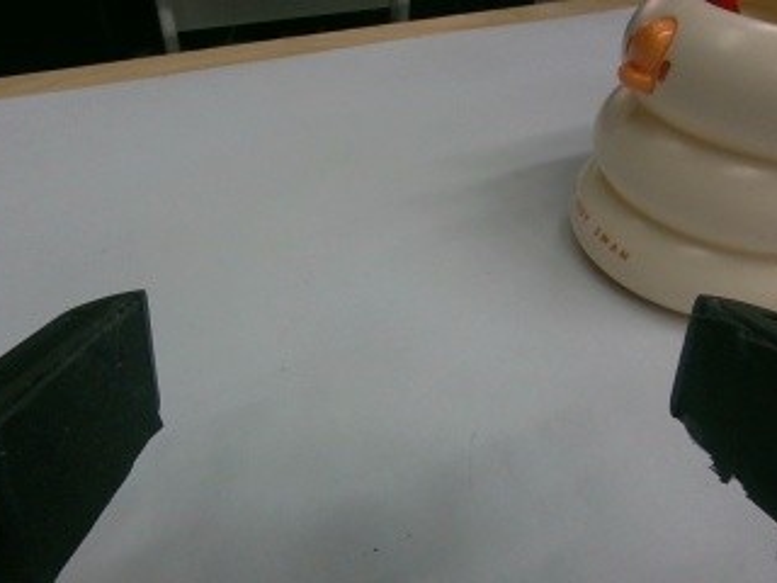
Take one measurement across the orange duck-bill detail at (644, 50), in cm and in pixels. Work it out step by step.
Real size: about 1.3 cm
Edges: (629, 46), (667, 57)
Size in pixels = sqrt((667 - 629)^2 + (57 - 46)^2) = 40 px
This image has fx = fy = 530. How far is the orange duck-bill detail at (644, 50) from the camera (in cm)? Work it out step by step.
Depth = focal length * real size / size in pixels = 530 * 1.3 / 40 = 17.2 cm
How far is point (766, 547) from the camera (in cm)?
14.0
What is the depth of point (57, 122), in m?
0.308
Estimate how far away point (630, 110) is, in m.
0.181
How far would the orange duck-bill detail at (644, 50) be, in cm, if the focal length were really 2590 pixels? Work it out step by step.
Depth = focal length * real size / size in pixels = 2590 * 1.3 / 40 = 84.2 cm
